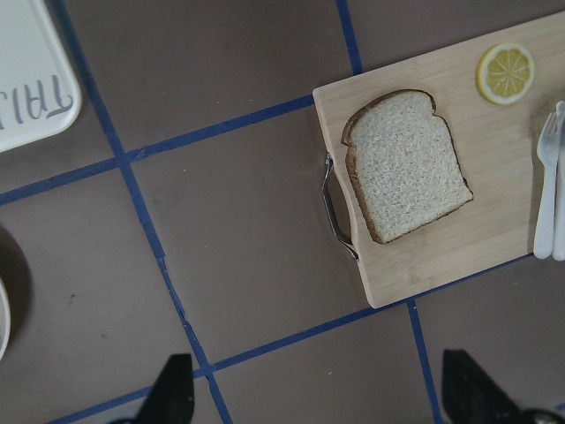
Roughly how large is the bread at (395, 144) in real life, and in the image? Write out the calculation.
Physical size ≈ 13.2 cm
Edges: (378, 98), (425, 223)
Size in pixels = sqrt((425 - 378)^2 + (223 - 98)^2) = 134 px
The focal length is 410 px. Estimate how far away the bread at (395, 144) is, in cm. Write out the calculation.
Depth = focal length * physical size / size in pixels = 410 * 13.2 / 134 = 40.4 cm
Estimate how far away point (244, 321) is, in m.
0.437
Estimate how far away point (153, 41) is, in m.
0.358
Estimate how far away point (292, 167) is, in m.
0.405
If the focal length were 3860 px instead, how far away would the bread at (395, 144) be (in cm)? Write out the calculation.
Depth = focal length * physical size / size in pixels = 3860 * 13.2 / 134 = 380.2 cm
